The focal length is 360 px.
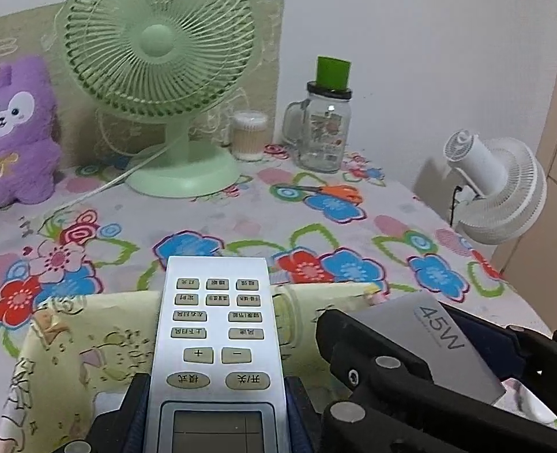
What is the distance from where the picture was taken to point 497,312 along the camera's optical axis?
35.3cm

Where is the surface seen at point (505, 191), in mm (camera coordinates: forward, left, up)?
(717, -542, 107)

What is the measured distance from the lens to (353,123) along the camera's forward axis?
2.399ft

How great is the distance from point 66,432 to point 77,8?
0.38 meters

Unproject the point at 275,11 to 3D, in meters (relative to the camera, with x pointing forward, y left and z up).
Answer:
(0.538, -0.013, 0.376)

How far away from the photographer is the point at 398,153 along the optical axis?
2.717 ft

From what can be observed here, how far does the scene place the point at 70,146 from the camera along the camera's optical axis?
0.50m

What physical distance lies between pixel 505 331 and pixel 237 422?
10.2cm

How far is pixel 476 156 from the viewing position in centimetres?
69.5

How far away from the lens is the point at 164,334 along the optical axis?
0.373 ft

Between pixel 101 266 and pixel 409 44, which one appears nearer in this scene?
pixel 101 266

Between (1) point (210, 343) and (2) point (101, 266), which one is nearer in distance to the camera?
(1) point (210, 343)

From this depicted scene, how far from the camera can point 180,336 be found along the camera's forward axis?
0.11m

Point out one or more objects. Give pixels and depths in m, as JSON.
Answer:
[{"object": "silver remote control", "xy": [219, 396], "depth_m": 0.098}, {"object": "pale yellow cartoon-print fabric bin", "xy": [72, 350], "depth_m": 0.168}, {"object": "charger", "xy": [450, 344], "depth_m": 0.114}]

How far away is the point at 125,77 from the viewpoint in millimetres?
324

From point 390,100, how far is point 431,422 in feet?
2.56

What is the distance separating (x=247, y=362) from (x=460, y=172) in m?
0.78

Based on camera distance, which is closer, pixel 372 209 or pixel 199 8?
pixel 199 8
